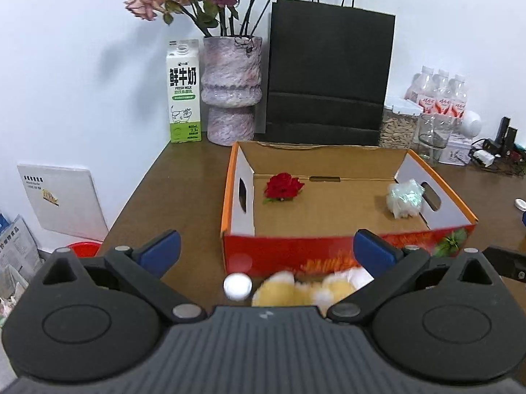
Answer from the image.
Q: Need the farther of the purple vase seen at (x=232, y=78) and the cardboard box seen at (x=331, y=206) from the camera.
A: purple vase
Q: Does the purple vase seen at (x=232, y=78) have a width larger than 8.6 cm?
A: yes
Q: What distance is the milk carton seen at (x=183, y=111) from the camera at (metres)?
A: 0.580
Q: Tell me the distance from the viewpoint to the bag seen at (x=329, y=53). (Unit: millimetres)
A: 512
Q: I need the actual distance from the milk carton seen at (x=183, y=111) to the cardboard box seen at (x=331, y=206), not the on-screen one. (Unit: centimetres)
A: 37.8
